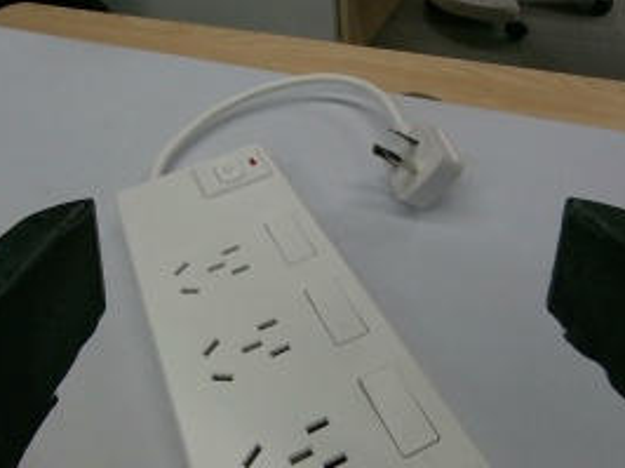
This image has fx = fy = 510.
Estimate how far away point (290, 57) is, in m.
0.451
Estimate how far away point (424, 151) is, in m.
0.257
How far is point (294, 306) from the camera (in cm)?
20.3
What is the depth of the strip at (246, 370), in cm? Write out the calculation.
Physical span ≈ 8.5 cm
Edges: (177, 420), (363, 287)
Span in the image = √((363 - 177)² + (420 - 287)²) = 229 px
Distance = focal length × physical span / span in the image = 510 × 8.5 / 229 = 18.9 cm
